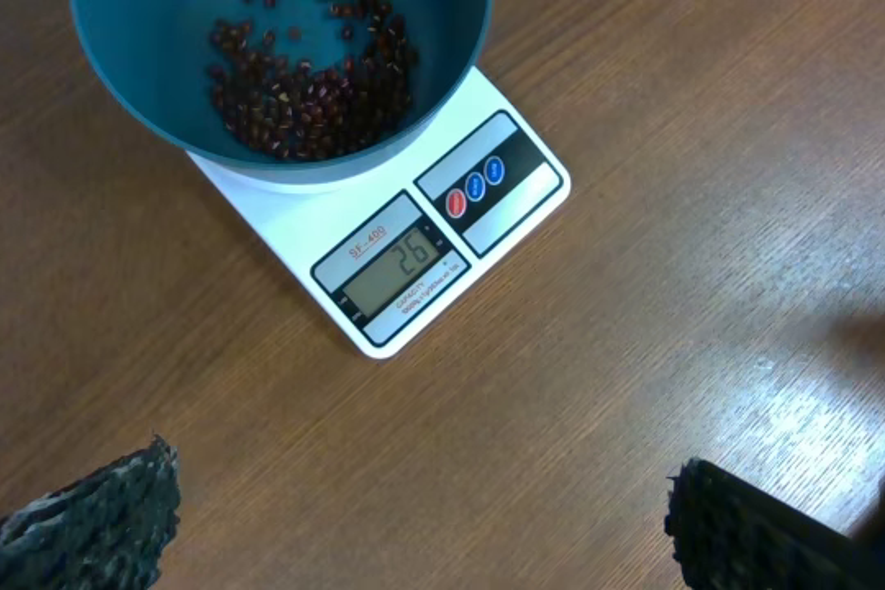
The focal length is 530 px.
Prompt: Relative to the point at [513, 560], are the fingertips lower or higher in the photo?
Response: The fingertips are higher in the photo.

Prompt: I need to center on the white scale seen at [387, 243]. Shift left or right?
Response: In the photo, the white scale is found to the left of the gripper.

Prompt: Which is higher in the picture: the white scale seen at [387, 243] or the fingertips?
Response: The white scale seen at [387, 243] is higher in the picture.

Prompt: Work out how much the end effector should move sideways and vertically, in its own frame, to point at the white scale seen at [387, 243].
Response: To line the gripper up with the white scale seen at [387, 243] in its own frame, it should move 25 mm to the left and 28 mm down.

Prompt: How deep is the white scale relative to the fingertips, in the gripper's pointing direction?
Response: The remaining forward travel before the fingers are even with the white scale is 197 mm.

